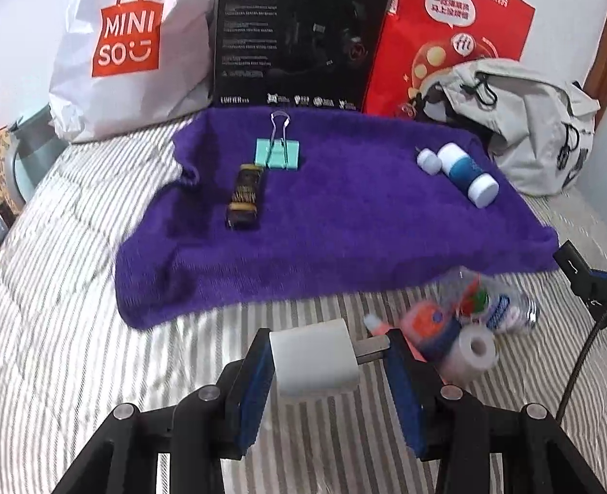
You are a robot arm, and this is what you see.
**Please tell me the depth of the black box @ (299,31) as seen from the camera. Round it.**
About 12 inches.

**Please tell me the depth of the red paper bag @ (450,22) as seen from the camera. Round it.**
About 10 inches.

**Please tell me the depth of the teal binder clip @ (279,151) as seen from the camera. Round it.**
About 11 inches.

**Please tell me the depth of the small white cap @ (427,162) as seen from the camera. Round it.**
About 12 inches.

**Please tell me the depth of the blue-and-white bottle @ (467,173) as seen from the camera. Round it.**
About 11 inches.

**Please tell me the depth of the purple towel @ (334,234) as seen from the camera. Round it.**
About 9 inches.

